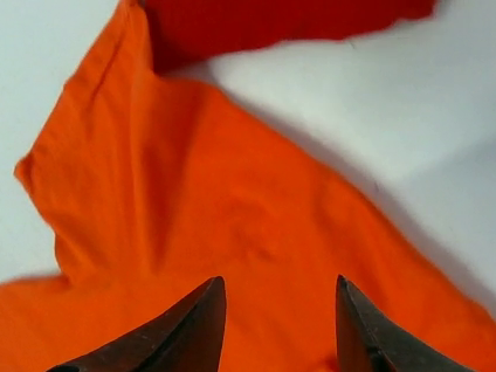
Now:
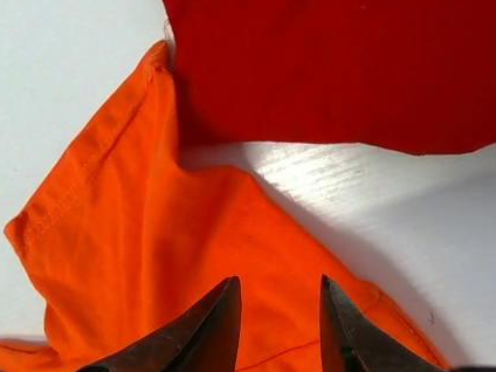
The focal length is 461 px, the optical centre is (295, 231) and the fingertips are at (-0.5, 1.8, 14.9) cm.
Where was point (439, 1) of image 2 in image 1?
out of view
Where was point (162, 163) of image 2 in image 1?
[141, 90]
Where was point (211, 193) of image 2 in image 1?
[185, 110]
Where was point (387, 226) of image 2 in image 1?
[330, 112]
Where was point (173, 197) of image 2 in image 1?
[154, 119]
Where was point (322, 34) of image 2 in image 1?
out of view
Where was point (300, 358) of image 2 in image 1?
[274, 243]
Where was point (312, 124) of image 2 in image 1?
[259, 30]
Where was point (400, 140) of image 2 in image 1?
[327, 29]
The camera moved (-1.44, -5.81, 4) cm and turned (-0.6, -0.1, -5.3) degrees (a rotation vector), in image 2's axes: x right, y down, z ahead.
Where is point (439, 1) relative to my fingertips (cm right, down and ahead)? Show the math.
Same point in image 1: out of view, so can't triangulate
Depth by eye ≈ 14.5 cm
Right of the camera = (x - centre x) × depth / focal length = (439 - 295) × 14.5 / 461 = 4.5 cm
Down from the camera = (y - centre y) × depth / focal length = (1 - 231) × 14.5 / 461 = -7.2 cm
From the fingertips = (right, down, depth) - fingertips = (4.5, -7.2, 14.5) - (-0.5, 1.8, 14.9) = (5.0, -9.0, -0.4) cm
Is that point where the fingertips would close? no
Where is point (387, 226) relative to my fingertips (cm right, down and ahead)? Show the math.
Same point in image 1: (330, 112)
Lens distortion: small
Corrected for the turn = (330, 112) rotated by (0.6, 0.1, 5.3) degrees = (342, 111)
Parallax in y = 111 - 226 = -115 px
Pixels from centre = 111 - 231 = -120 px
Depth = (focal length × move down - pixels from centre × move ahead) / parallax = (461 × (-5.81) - (-120) × 4) / (-115) = (-2678.41 - (-480)) / (-115) = -2198.41 / (-115) = 19.1 cm
Right of the camera = (x - centre x) × depth / focal length = (387 - 295) × 19.1 / 461 = 3.8 cm
Down from the camera = (y - centre y) × depth / focal length = (226 - 231) × 19.1 / 461 = -0.2 cm
From the fingertips = (right, down, depth) - fingertips = (3.8, -0.2, 19.1) - (-0.5, 1.8, 14.9) = (4.3, -2.0, 4.2) cm
Is that point where the fingertips would close? no
